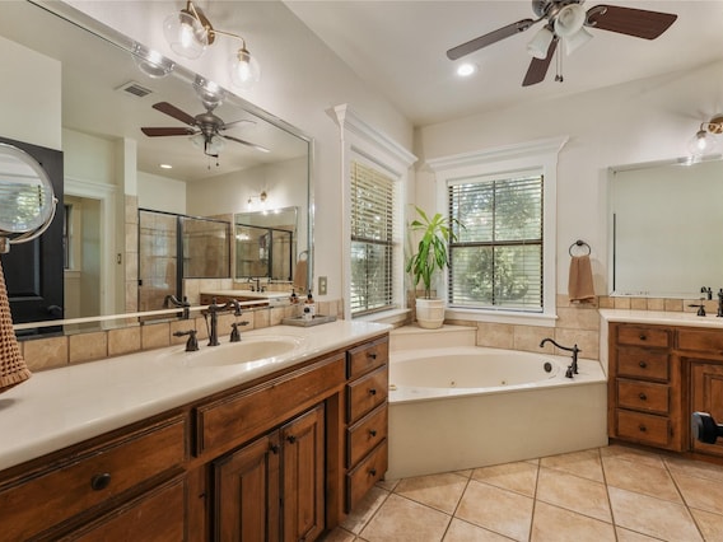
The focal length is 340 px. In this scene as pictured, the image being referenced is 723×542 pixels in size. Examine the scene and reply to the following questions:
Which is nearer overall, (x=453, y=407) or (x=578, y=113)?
(x=453, y=407)

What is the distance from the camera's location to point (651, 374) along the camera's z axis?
2.20 m

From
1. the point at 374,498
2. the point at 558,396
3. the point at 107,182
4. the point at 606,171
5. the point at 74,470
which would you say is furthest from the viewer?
the point at 606,171

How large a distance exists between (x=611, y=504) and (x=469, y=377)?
129 centimetres

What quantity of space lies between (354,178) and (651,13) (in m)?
1.96

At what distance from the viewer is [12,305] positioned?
1072 mm

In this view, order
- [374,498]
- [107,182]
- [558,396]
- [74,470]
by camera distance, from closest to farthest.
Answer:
[74,470] < [107,182] < [374,498] < [558,396]

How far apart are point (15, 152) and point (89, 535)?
1.06 m

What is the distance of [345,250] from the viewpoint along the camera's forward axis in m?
2.50

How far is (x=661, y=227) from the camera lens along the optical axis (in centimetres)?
266

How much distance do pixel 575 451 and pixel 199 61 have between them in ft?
10.5

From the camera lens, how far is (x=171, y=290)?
4.94ft

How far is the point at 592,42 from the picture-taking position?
2244 millimetres

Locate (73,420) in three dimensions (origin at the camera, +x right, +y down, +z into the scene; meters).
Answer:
(-0.59, 0.31, 0.73)

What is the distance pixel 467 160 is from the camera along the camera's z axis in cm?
333

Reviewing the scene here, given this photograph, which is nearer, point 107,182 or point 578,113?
point 107,182

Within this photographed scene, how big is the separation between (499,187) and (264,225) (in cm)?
237

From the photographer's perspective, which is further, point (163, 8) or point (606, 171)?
point (606, 171)

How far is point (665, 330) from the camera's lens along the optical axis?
2151 millimetres

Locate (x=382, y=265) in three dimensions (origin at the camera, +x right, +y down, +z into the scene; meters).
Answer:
(0.21, -0.05, 3.26)

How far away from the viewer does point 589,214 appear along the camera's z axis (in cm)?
282

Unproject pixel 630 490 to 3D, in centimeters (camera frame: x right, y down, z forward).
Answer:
(154, 125, 187)

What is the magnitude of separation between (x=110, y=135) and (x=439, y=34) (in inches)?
78.7
